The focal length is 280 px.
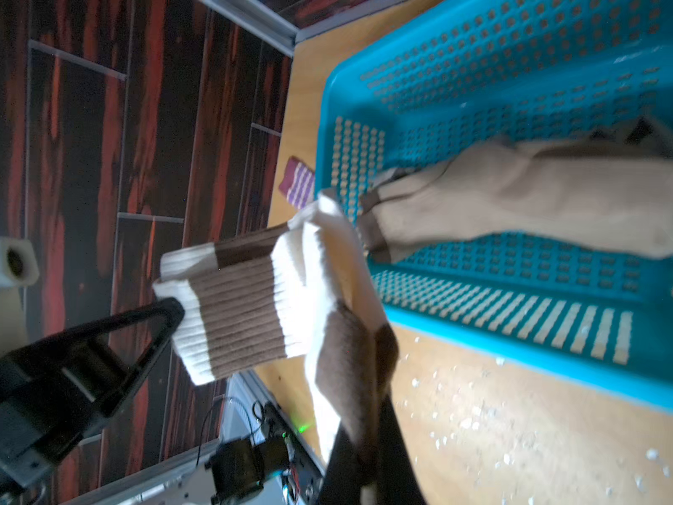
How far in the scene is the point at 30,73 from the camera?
1.485 ft

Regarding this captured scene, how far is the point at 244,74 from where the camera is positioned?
24.23 inches

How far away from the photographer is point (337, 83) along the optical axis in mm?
335

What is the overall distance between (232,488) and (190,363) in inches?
13.48

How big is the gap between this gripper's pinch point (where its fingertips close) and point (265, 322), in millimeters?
145

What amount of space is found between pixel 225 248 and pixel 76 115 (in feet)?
1.529

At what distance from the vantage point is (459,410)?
1.026 ft

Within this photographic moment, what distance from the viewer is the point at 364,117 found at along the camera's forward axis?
1.199 ft

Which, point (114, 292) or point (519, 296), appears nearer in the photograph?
point (519, 296)

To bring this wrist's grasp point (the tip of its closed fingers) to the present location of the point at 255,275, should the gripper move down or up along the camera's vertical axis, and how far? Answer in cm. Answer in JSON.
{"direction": "up", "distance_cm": 3.4}

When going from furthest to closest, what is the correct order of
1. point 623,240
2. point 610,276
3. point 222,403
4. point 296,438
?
point 222,403, point 296,438, point 610,276, point 623,240

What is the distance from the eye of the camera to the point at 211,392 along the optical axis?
776 millimetres

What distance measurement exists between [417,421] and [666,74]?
0.391 m

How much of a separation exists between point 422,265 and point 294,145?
0.373 m

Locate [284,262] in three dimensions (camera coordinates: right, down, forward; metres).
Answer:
(-0.038, 0.007, 0.214)

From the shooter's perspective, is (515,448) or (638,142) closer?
(638,142)

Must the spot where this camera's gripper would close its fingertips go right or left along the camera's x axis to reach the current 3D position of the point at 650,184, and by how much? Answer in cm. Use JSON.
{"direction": "right", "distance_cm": 18.4}

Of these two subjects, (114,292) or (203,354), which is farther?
(114,292)

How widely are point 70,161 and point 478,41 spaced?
62.7cm

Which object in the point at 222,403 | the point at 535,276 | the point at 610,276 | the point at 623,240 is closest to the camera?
the point at 623,240

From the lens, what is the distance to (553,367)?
167 mm

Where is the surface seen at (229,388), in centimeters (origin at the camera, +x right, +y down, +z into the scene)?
(-28.7, 34.3, 78.8)

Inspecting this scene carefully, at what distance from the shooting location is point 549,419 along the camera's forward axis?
24.8 centimetres

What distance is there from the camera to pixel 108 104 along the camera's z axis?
1.677ft

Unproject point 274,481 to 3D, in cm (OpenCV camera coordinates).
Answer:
(-12.6, 44.5, 60.1)

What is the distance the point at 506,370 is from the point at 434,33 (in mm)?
313

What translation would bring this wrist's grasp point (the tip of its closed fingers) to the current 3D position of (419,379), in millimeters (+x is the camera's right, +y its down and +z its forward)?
(99, 99, 257)
